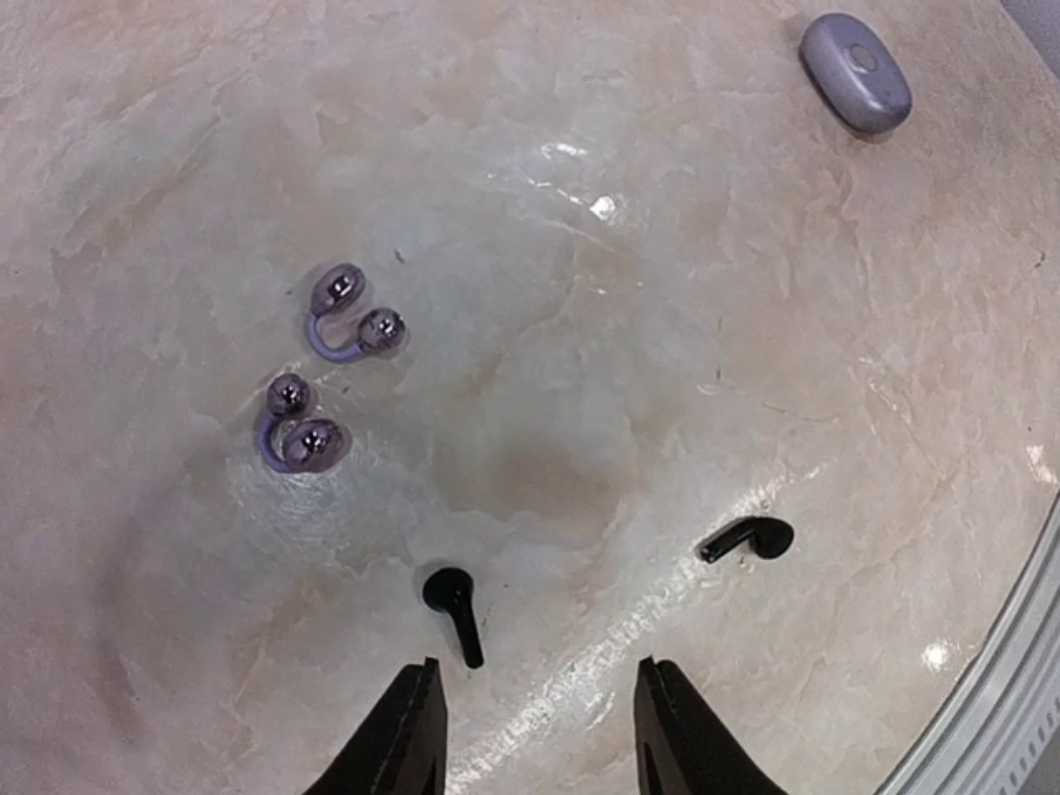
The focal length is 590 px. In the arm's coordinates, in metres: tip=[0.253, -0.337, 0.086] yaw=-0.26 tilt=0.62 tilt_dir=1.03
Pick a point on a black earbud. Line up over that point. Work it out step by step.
Black earbud: at (770, 537)
Where the gripper would land: (487, 599)
Error right in the picture ≈ 0.095 m
Error up in the picture ≈ 0.014 m
Picture right, in the arm's axes = (cos(yaw), sin(yaw)) = (cos(-0.26), sin(-0.26)) = (0.966, -0.257)
Picture up, in the arm's axes = (-sin(yaw), cos(yaw)) = (0.257, 0.966)
Move = error right × picture right + error up × picture up = 0.095 × (0.966, -0.257) + 0.014 × (0.257, 0.966) = (0.095, -0.011) m
New position = tip + move = (0.253, -0.337) + (0.095, -0.011) = (0.348, -0.348) m
Distance to move = √(0.095² + (-0.011)²) = 0.096 m
Lined up to begin with (within 0.02 m)? 0.096 ≥ 0.02, so no
